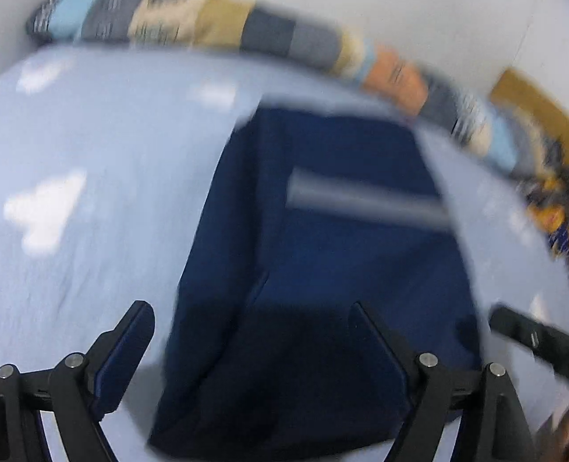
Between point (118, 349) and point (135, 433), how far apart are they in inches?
4.99

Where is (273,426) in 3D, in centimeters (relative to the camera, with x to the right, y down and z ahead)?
(-0.3, 12.8, 14.6)

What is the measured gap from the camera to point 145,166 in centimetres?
26.9

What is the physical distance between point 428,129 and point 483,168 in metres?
0.232

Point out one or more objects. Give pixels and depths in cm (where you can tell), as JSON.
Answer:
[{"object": "navy garment", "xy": [308, 275]}, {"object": "pale blue bed sheet", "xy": [64, 214], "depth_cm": 20.4}]

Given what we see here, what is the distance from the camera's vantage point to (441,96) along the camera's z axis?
58.2 centimetres

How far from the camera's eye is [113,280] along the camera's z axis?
18.9 centimetres

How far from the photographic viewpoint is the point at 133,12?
0.396m

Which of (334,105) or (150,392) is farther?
(334,105)

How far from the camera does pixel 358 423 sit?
0.157 m

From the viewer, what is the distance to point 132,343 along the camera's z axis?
81mm

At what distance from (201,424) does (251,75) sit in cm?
56.8

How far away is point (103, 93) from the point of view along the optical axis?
33.6 cm

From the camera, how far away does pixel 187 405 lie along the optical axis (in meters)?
0.142

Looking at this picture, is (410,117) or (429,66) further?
(429,66)

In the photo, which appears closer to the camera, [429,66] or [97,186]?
[97,186]

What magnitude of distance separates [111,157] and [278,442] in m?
0.324

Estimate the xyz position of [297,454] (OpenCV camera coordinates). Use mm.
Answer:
(15, 156, 145)
